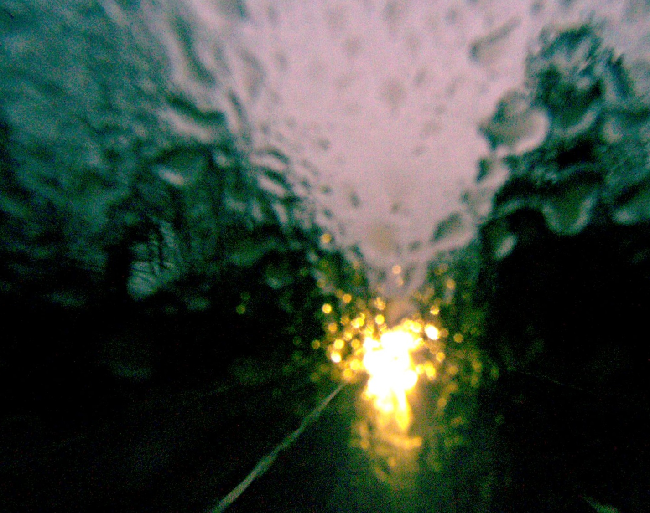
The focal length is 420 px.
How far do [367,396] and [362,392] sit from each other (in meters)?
0.72

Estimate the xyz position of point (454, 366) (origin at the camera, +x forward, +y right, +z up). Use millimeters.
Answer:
(18187, 5908, -4951)

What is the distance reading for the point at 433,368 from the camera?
55.8 feet

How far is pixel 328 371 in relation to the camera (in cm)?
1841

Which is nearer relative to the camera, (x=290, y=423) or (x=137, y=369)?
(x=290, y=423)

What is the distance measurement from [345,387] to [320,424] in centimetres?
544

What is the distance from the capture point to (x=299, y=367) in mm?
21624

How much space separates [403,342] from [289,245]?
1268 cm

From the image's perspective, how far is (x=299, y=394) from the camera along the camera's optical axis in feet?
38.2

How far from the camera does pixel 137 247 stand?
1591 centimetres

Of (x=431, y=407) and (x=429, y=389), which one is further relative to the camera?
(x=429, y=389)

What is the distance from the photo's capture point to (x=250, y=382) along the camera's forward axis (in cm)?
1571

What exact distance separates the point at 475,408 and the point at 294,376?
33.8 feet

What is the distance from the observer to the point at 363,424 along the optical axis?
735 cm

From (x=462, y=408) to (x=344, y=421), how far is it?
2555 millimetres

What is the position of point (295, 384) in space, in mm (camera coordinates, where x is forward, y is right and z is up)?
(14187, -1066, -4386)

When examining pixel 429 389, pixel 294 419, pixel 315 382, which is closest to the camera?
pixel 294 419

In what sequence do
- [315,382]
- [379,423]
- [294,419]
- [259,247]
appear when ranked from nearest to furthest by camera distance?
[379,423]
[294,419]
[315,382]
[259,247]

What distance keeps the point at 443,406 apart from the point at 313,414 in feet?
9.28

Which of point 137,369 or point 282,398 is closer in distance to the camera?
point 282,398

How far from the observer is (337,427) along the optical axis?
23.8 feet

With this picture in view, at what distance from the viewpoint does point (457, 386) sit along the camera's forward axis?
37.4 ft

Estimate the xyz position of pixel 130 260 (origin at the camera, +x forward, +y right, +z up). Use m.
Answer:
(15.87, -6.63, -0.26)
